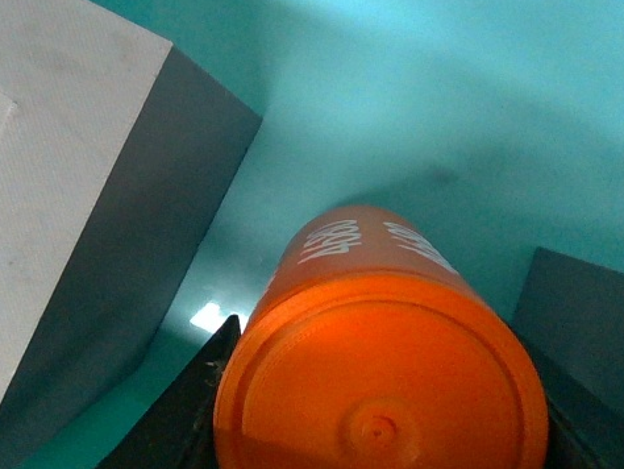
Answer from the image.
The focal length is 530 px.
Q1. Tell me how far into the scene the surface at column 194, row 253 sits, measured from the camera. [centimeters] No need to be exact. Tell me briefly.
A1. Depth: 16 centimetres.

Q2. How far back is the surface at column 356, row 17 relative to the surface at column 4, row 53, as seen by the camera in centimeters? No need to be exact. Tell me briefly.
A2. 7 centimetres, approximately.

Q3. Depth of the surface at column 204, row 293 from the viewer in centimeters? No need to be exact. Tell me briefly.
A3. Close to 16 centimetres.

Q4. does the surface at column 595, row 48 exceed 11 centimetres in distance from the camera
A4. Yes

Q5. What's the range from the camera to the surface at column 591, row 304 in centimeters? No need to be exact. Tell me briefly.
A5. Approximately 11 centimetres.

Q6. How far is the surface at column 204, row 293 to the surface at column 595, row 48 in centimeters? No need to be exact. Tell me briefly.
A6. About 13 centimetres, straight-line.

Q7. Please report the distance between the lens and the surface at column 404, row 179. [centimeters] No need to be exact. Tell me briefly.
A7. About 15 centimetres.

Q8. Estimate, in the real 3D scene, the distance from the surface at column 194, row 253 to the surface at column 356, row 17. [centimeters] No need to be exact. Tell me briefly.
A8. About 8 centimetres.

